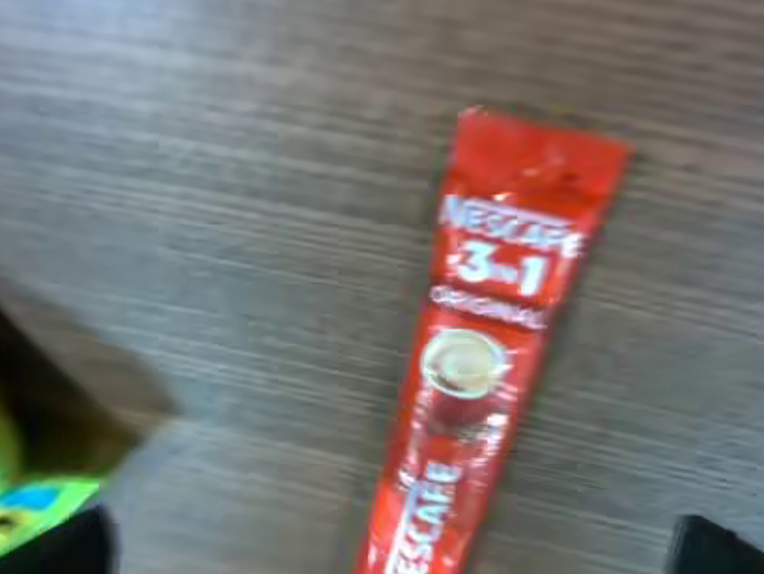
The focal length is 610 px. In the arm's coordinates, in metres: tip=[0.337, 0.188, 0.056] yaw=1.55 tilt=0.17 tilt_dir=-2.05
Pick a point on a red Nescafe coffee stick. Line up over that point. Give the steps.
Red Nescafe coffee stick: pixel (477, 359)
Where the gripper would land: (426, 394)
Gap right in the picture ~ 0.012 m
Gap up in the picture ~ 0.009 m
Picture right, in the arm's axes = (cos(yaw), sin(yaw)) = (cos(1.55), sin(1.55)) = (0.021, 1.000)
Picture up, in the arm's axes = (-sin(yaw), cos(yaw)) = (-1.000, 0.021)
Move = gap right * picture right + gap up * picture up = 0.012 * (0.021, 1.000) + 0.009 * (-1.000, 0.021) = (-0.009, 0.012) m
Target = tip + move = (0.337, 0.188) + (-0.009, 0.012) = (0.328, 0.200) m
Length of the move = sqrt((-0.009)**2 + 0.012**2) = 0.015 m
Lined up already (within 0.02 m)? 0.015 < 0.02, so yes
